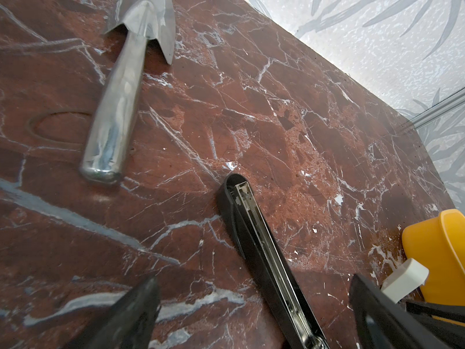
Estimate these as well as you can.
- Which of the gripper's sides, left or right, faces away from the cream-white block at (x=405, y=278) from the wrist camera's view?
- Left.
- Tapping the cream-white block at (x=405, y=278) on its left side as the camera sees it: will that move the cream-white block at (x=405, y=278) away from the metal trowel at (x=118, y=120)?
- Yes.
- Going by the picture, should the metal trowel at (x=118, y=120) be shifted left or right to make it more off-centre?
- Left.
